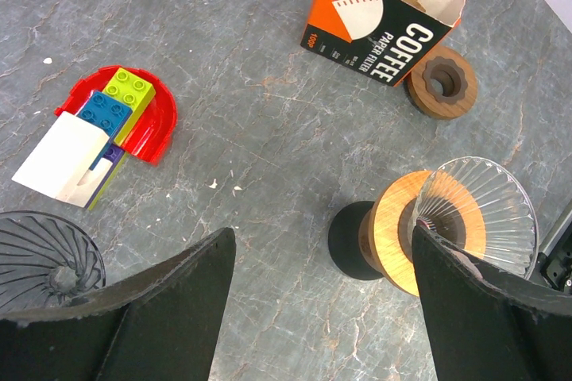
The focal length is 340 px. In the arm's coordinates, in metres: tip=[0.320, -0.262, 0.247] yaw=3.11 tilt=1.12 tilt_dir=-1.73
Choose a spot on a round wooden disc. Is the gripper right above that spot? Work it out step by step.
Round wooden disc: pixel (448, 105)
Where the gripper would land: (267, 254)
Error right in the picture: about 0.221 m
Error up in the picture: about 0.190 m
Picture right, in the arm's axes = (cos(yaw), sin(yaw)) = (cos(3.11), sin(3.11)) = (-1.000, 0.032)
Picture up, in the arm's axes = (-sin(yaw), cos(yaw)) = (-0.032, -1.000)
Move = error right * picture right + error up * picture up = 0.221 * (-1.000, 0.032) + 0.190 * (-0.032, -1.000) = (-0.227, -0.183) m
New position = tip + move = (0.320, -0.262) + (-0.227, -0.183) = (0.093, -0.445) m
Length of the move = sqrt((-0.227)^2 + (-0.183)^2) = 0.292 m
Lined up (within 0.02 m)? 0.292 >= 0.02, so no
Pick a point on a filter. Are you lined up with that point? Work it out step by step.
Filter: pixel (473, 206)
Where the gripper would land: (267, 254)
Error right in the picture: about 0.147 m
Error up in the picture: about 0.034 m
Picture right, in the arm's axes = (cos(yaw), sin(yaw)) = (cos(3.11), sin(3.11)) = (-1.000, 0.032)
Picture up, in the arm's axes = (-sin(yaw), cos(yaw)) = (-0.032, -1.000)
Move = error right * picture right + error up * picture up = 0.147 * (-1.000, 0.032) + 0.034 * (-0.032, -1.000) = (-0.148, -0.029) m
New position = tip + move = (0.320, -0.262) + (-0.148, -0.029) = (0.172, -0.291) m
Length of the move = sqrt((-0.148)^2 + (-0.029)^2) = 0.151 m
Lined up (within 0.02 m)? 0.151 >= 0.02, so no
